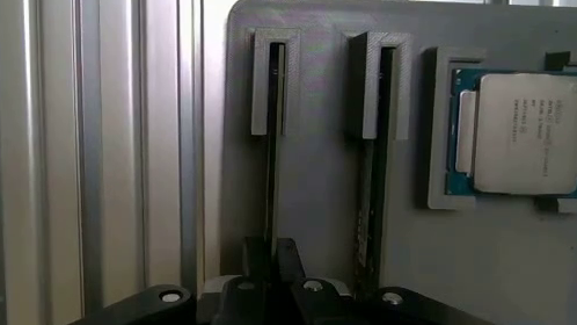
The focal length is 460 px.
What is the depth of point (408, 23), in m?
0.166
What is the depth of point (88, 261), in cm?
18.2
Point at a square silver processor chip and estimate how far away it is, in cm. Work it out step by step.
Position in the image: (530, 113)
Edge pixels: (525, 193), (533, 74)
Apparent span = √((533 − 525)² + (193 − 74)²) = 119 px
Real span ≈ 4.1 cm
Depth = focal length × real span ÷ apparent span = 460 × 4.1 ÷ 119 = 15.8 cm
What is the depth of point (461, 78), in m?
0.155
